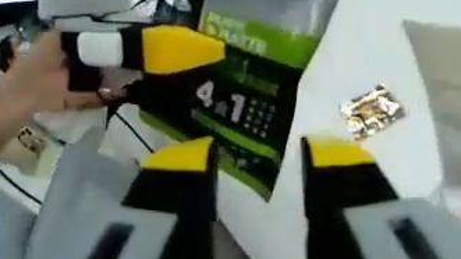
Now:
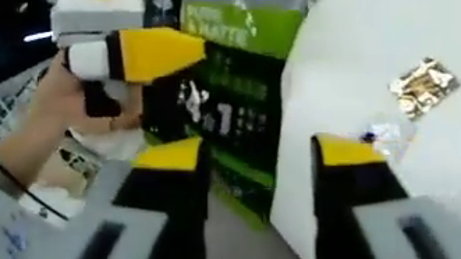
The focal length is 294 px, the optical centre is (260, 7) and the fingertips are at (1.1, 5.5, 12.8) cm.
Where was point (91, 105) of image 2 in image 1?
[73, 82]
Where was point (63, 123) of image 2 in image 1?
[37, 100]
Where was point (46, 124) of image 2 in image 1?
[21, 99]
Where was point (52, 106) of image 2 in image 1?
[31, 82]
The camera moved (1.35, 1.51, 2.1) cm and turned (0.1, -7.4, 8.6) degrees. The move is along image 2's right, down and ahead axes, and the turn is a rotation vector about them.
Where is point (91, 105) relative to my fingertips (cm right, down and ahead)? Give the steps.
Match in image 1: (73, 82)
Lens distortion: too large to triangulate
Depth ~ 21.3 cm
Right of the camera ~ -14.7 cm
Down from the camera ~ 8.4 cm
From the fingertips = (right, down, depth) - fingertips = (-14.7, 8.4, 21.3) - (1.1, 5.5, 12.8) = (-15.8, 2.9, 8.5) cm
Is that point where the fingertips would close? no
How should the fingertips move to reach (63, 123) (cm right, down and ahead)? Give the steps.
Match in image 1: (37, 100)
Lens distortion: too large to triangulate
Depth ~ 21.6 cm
Right of the camera ~ -18.7 cm
Down from the camera ~ 11.0 cm
From the fingertips = (right, down, depth) - fingertips = (-18.7, 11.0, 21.6) - (1.1, 5.5, 12.8) = (-19.8, 5.5, 8.8) cm
Is that point where the fingertips would close? no
